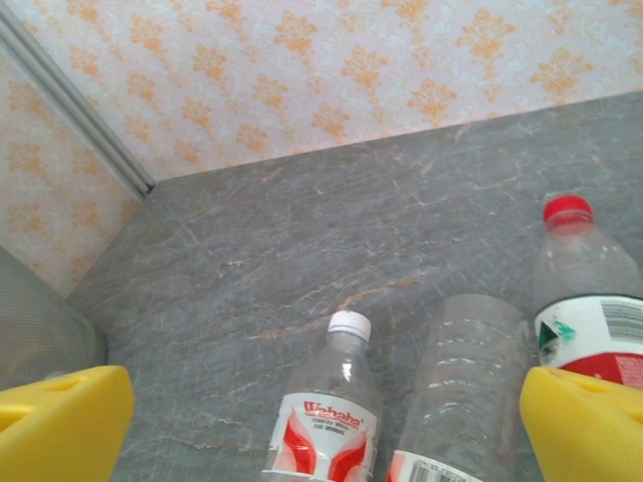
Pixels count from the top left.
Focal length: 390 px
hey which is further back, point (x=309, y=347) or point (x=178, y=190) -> Point (x=178, y=190)
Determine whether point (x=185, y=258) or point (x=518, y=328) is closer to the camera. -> Point (x=518, y=328)
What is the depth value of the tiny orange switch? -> I can't tell, because I don't see any tiny orange switch.
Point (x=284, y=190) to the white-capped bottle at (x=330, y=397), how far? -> 35.3 centimetres
